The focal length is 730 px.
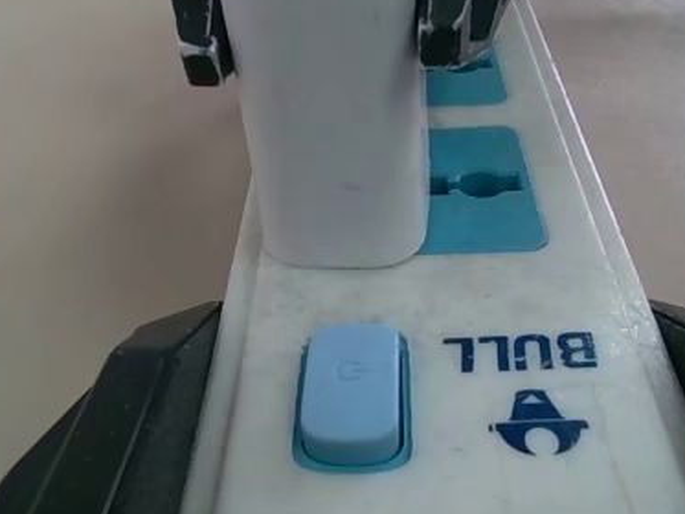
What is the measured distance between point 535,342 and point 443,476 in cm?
2.3

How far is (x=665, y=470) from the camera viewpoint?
7.3 cm

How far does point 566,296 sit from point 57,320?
0.093 metres

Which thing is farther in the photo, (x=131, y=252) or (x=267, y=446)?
(x=131, y=252)

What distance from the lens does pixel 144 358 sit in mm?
83

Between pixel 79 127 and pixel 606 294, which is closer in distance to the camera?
pixel 606 294

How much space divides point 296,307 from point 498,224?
0.107ft

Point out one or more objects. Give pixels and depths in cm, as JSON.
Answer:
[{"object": "power strip", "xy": [507, 437], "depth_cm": 7.7}]

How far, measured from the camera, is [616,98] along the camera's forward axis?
0.618ft

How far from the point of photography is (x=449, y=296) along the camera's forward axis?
9.5 cm

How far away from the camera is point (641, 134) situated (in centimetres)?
17.5

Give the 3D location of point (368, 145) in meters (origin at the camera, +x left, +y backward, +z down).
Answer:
(-0.003, -0.086, -0.013)

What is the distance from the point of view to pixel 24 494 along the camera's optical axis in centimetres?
6.6

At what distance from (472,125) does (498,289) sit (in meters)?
0.043

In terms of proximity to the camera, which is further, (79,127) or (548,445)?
(79,127)

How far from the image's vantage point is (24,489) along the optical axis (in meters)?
0.067

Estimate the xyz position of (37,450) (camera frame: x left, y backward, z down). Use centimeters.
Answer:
(3.0, -7.1, 1.9)

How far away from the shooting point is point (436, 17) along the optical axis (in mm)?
76
